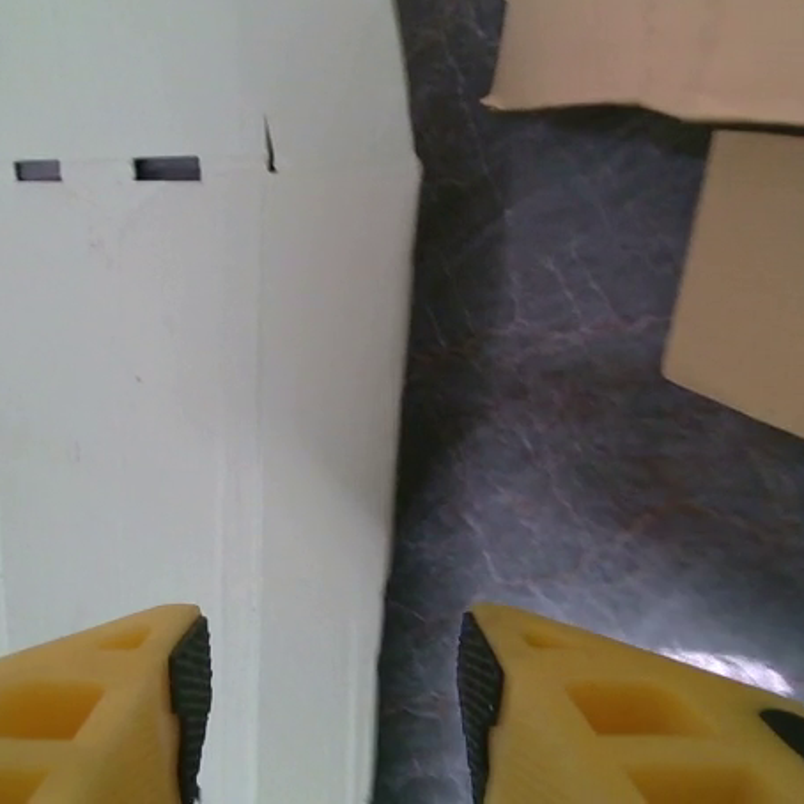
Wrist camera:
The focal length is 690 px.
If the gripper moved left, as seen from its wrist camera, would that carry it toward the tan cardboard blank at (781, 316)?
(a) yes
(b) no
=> (b)
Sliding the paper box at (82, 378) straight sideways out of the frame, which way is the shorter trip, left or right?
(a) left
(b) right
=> (a)
